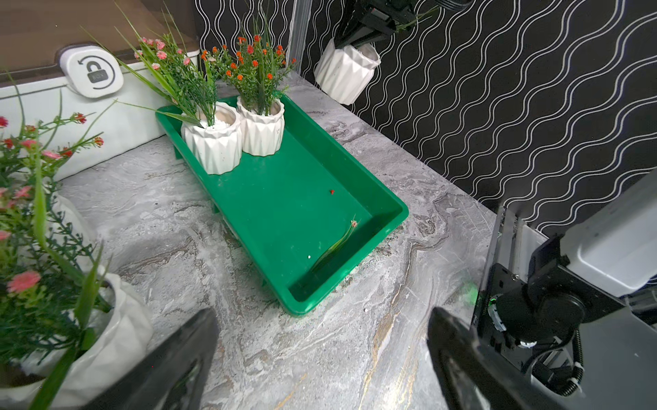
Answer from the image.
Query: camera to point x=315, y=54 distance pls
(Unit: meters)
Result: Close to 0.731 m.
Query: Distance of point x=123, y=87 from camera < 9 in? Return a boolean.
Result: false
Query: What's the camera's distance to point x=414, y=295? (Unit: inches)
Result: Close to 13.9 in.
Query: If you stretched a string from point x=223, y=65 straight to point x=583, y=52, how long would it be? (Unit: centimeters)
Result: Estimated: 58.9 cm.
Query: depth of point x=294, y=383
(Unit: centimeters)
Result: Estimated at 24.6 cm.
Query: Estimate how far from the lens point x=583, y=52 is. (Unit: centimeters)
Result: The depth is 37.6 cm.
